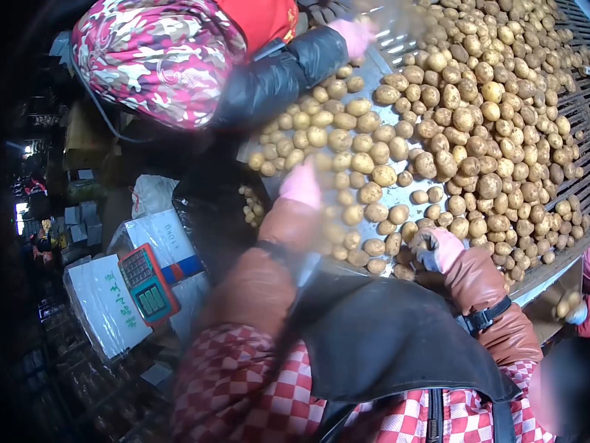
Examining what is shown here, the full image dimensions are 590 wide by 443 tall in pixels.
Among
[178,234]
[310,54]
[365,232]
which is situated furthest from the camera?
[178,234]

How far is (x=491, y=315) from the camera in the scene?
0.250 meters

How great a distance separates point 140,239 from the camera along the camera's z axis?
75.0 cm

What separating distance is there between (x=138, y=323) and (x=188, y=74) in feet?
3.409

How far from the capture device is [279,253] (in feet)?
1.263

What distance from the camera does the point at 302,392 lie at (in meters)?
0.145

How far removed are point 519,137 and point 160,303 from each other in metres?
1.066

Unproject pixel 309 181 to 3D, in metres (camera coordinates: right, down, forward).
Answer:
(0.027, -0.080, 0.446)

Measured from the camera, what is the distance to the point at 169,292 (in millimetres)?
639

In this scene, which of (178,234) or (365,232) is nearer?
(365,232)

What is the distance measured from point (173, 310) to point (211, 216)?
0.386m

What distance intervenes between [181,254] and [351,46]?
90.1 cm

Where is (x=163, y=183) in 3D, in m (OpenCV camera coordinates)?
(-0.764, -0.213, 1.140)

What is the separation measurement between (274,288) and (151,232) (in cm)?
71.1

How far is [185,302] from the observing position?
30.91 inches

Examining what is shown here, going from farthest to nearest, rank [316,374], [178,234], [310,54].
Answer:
[178,234]
[310,54]
[316,374]

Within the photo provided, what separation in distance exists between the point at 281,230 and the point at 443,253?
0.297 metres

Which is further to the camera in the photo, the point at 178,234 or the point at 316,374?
the point at 178,234

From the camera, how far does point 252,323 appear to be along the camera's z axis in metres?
0.290

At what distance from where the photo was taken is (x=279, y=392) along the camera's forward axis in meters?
0.142

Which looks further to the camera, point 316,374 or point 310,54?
point 310,54

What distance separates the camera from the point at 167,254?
81.8 centimetres

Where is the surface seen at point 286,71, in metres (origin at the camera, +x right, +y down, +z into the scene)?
(-0.020, -0.246, 0.316)
